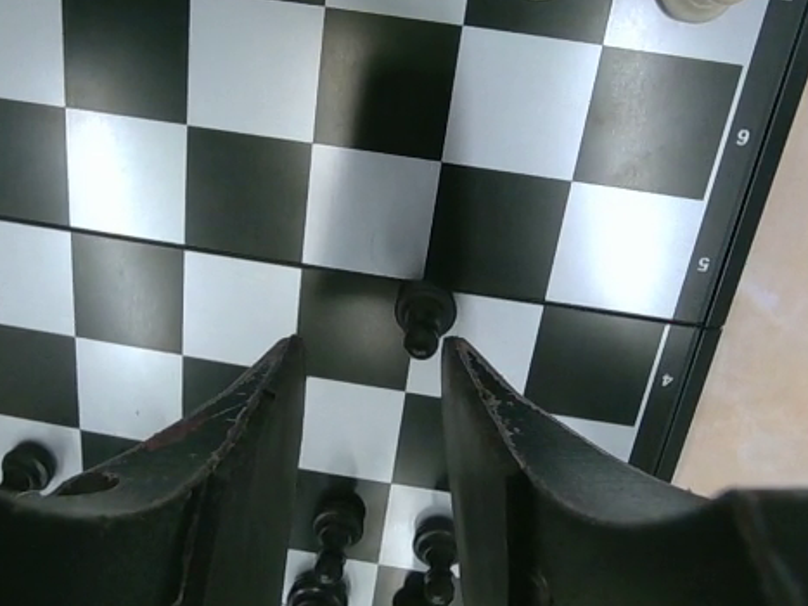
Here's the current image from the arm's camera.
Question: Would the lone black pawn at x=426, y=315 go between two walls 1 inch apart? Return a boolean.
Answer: True

